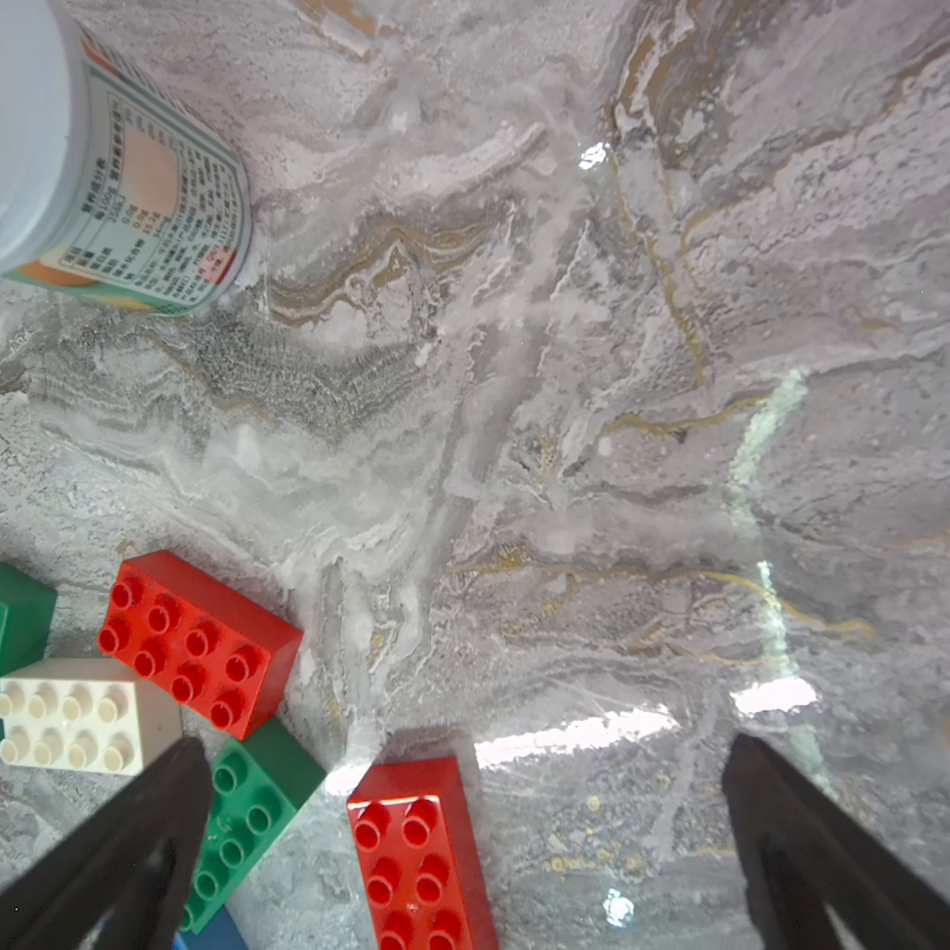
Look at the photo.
How far to the side of the end effector does the red brick at (418, 856) lie? Report lengths in cm.
left by 1.4 centimeters
Does the TCP fall short of the red brick at (418, 856) after 2 centimeters along its heading?
1. Yes
2. No
1. Yes
How much higher or lower than the tool line is the red brick at (418, 856), as seen by the wrist camera?
1. up by 8.3 centimeters
2. down by 8.3 centimeters
2. down by 8.3 centimeters
